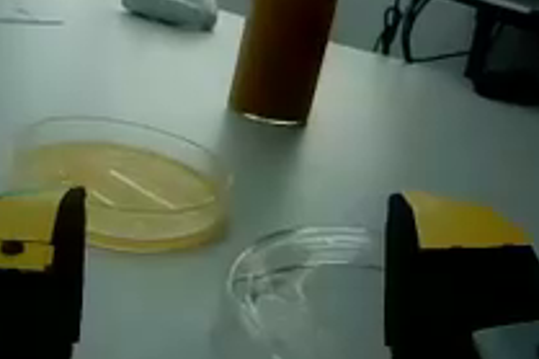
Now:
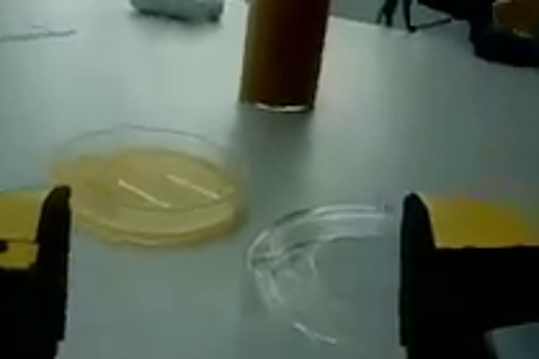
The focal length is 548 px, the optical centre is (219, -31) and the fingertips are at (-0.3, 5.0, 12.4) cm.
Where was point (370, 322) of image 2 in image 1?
[355, 356]
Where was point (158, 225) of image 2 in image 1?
[135, 230]
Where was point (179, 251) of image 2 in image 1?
[155, 259]
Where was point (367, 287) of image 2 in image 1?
[354, 318]
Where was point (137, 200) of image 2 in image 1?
[115, 200]
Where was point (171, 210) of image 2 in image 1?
[149, 214]
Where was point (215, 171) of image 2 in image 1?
[198, 178]
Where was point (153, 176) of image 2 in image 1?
[133, 176]
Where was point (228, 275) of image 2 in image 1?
[206, 288]
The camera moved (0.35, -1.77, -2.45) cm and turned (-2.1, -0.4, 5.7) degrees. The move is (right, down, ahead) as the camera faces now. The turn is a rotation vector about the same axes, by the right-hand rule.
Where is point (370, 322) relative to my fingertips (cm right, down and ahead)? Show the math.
In image 1: (355, 356)
Lens distortion: too large to triangulate
Depth ≈ 18.0 cm
Right of the camera ≈ 6.1 cm
Down from the camera ≈ 14.1 cm
From the fingertips = (right, down, depth) - fingertips = (6.1, 14.1, 18.0) - (-0.3, 5.0, 12.4) = (6.4, 9.1, 5.6) cm
Between the fingers? no
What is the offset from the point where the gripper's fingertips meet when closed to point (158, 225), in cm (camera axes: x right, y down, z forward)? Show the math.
In image 1: (135, 230)
Lens distortion: too large to triangulate
Depth ≈ 24.3 cm
Right of the camera ≈ -2.9 cm
Down from the camera ≈ 12.4 cm
From the fingertips = (right, down, depth) - fingertips = (-2.9, 12.4, 24.3) - (-0.3, 5.0, 12.4) = (-2.6, 7.4, 11.9) cm
Between the fingers? no
